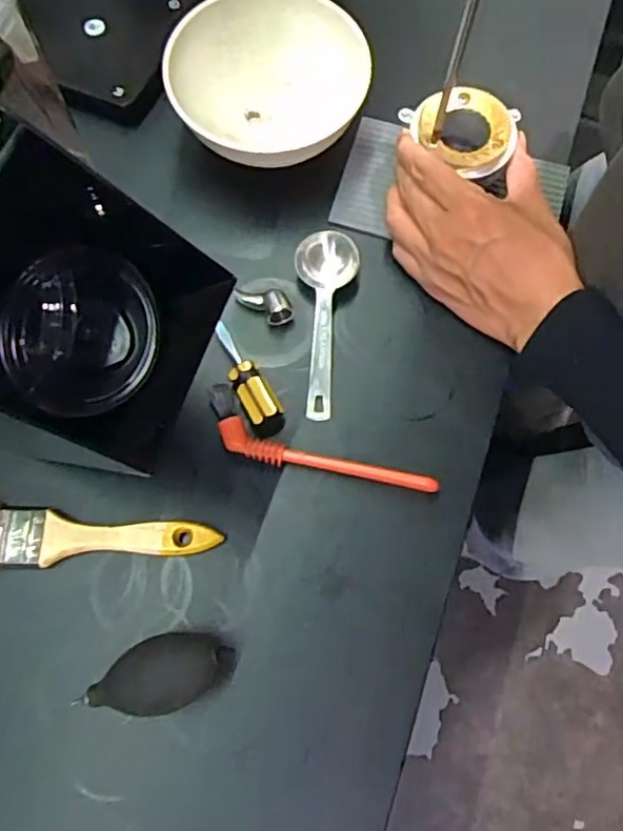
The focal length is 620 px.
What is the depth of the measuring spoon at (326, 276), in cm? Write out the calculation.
Opposite edges: (326, 230), (326, 420)
Real size across the line of sight ~ 13.2 cm
Apparent size = 420 - 230 = 190 px
Depth = focal length * real size / apparent size = 620 * 13.2 / 190 = 43.1 cm
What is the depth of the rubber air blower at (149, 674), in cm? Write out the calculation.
Opposite edges: (91, 707), (225, 640)
Real size across the line of sight ~ 8.7 cm
Apparent size = sqrt((225 - 91)**2 + (707 - 640)**2) = 150 px
Depth = focal length * real size / apparent size = 620 * 8.7 / 150 = 36.0 cm
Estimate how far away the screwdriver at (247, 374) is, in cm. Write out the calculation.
Opposite edges: (219, 320), (274, 436)
Real size across the line of sight ~ 8.6 cm
Apparent size = sqrt((274 - 219)**2 + (436 - 320)**2) = 128 px
Depth = focal length * real size / apparent size = 620 * 8.6 / 128 = 41.7 cm
